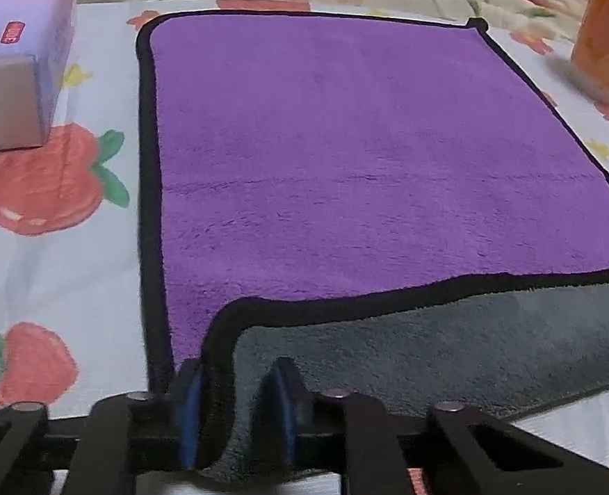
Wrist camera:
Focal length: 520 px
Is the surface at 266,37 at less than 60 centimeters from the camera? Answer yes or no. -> yes
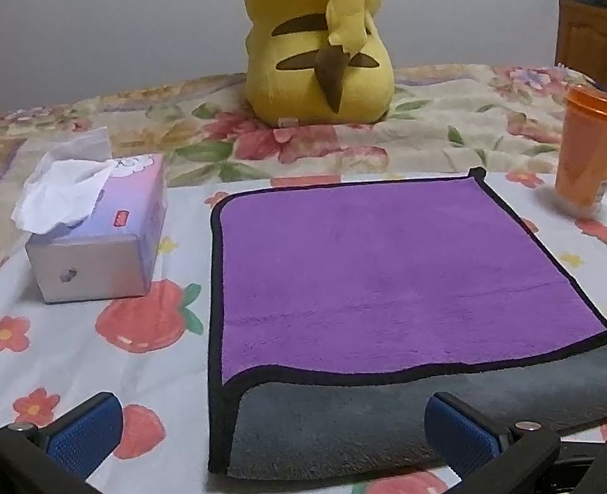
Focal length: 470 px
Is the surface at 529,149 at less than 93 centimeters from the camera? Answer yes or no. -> yes
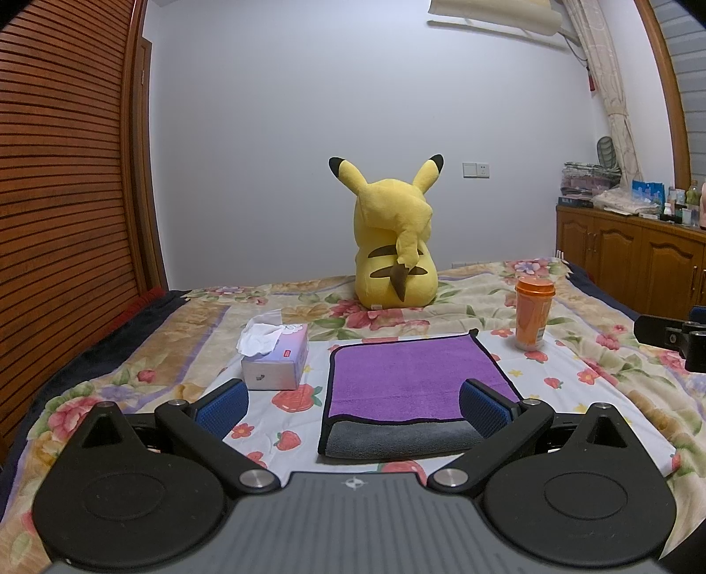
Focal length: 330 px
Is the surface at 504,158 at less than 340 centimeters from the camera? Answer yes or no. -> yes
